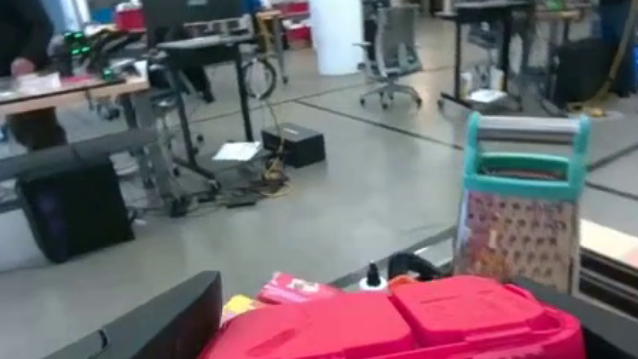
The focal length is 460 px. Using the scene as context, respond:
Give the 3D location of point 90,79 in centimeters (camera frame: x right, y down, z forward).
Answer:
(-143.6, -62.8, 294.2)

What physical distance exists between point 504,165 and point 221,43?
10.252 feet

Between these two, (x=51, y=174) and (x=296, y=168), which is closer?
(x=51, y=174)

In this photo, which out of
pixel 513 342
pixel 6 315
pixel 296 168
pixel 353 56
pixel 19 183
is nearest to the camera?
pixel 513 342

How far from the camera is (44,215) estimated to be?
2478mm

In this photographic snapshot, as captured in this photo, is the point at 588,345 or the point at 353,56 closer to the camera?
the point at 588,345

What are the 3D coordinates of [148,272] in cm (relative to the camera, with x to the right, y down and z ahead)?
(-88.7, 48.7, 237.6)

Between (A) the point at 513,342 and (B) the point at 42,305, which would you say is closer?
(A) the point at 513,342

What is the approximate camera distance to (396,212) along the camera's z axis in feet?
9.203

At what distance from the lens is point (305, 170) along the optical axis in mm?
3578

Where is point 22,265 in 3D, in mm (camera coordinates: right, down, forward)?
(-1648, 478, 2521)

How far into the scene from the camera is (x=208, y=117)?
470.9cm

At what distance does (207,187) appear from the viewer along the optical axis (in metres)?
3.317

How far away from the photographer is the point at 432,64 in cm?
578.2

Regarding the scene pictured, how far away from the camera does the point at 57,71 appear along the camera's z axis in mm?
3084

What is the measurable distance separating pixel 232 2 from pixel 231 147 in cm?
105.9

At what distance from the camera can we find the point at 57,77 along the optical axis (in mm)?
2976

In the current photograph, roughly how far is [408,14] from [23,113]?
3736 millimetres

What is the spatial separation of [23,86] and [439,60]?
14.822 ft

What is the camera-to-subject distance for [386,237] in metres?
2.553

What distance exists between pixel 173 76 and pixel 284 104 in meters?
1.954

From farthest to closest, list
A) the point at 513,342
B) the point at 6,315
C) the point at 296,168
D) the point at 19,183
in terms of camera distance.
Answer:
the point at 296,168 → the point at 19,183 → the point at 6,315 → the point at 513,342

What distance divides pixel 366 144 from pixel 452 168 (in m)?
0.854
